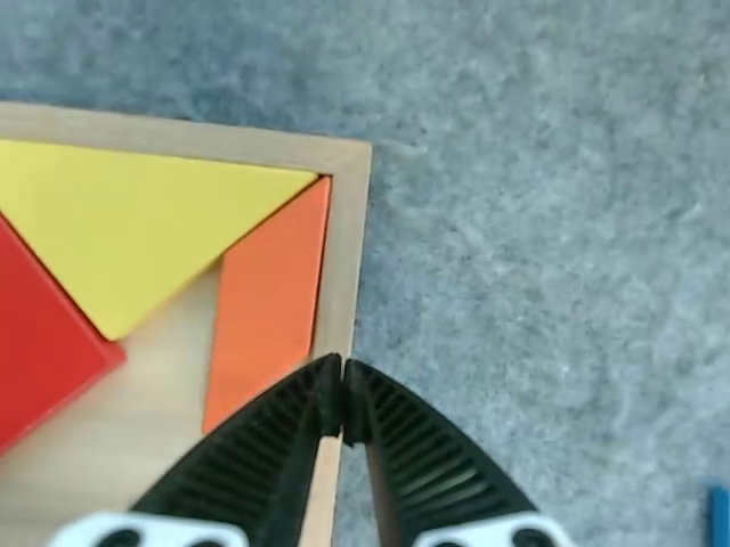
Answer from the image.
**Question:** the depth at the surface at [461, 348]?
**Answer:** Around 5.7 inches

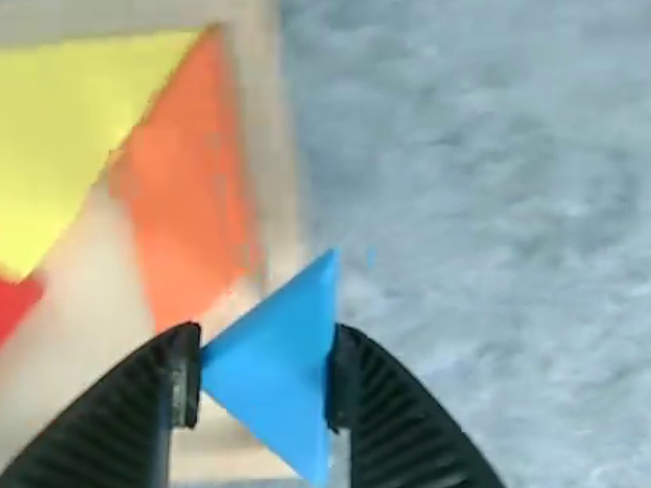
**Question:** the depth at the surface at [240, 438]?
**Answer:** Around 6.7 inches

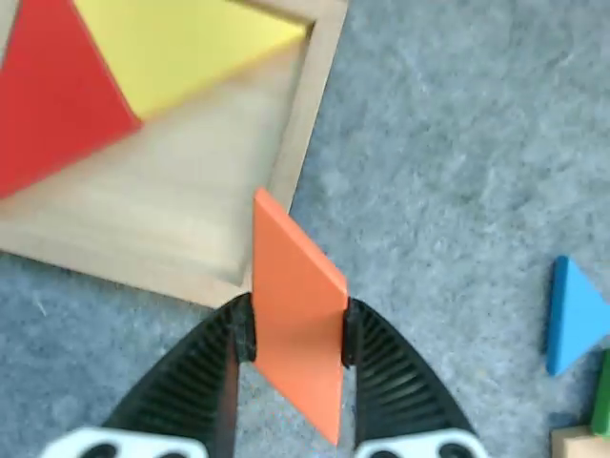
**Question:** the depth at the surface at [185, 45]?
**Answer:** Around 6.0 inches

